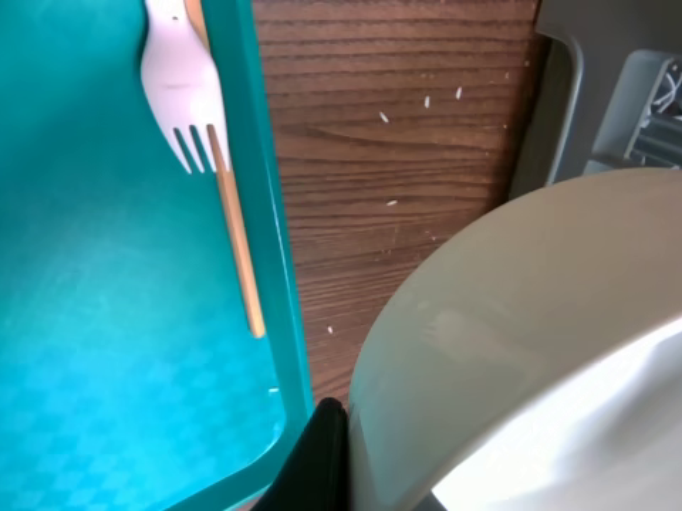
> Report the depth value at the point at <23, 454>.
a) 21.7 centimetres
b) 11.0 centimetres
a
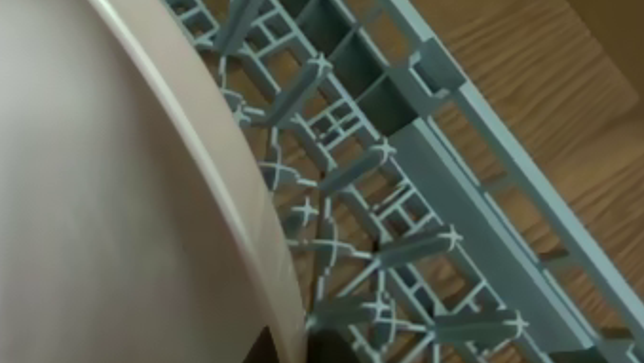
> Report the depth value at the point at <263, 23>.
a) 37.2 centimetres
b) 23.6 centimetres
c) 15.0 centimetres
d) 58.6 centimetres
a
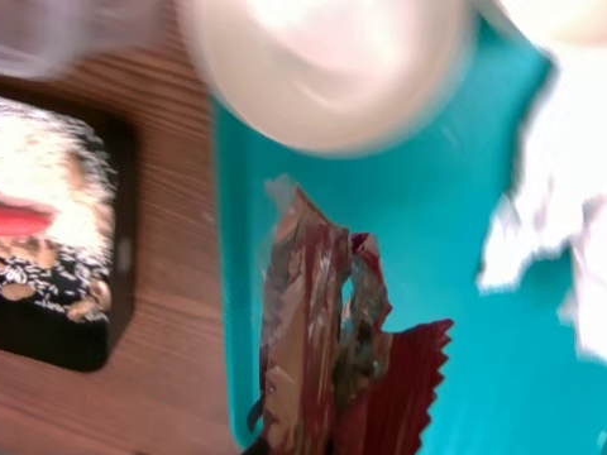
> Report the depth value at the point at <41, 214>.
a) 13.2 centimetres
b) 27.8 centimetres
b
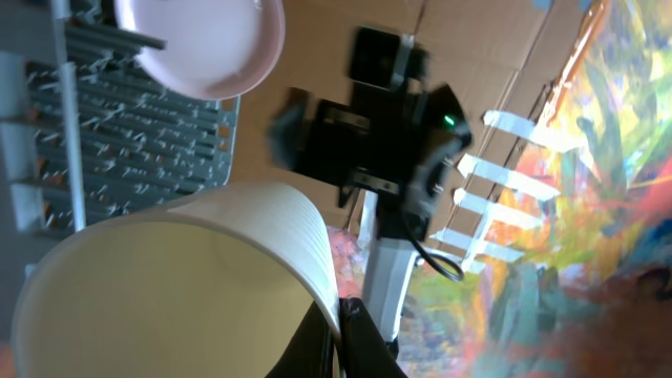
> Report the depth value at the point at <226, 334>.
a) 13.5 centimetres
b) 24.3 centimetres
a
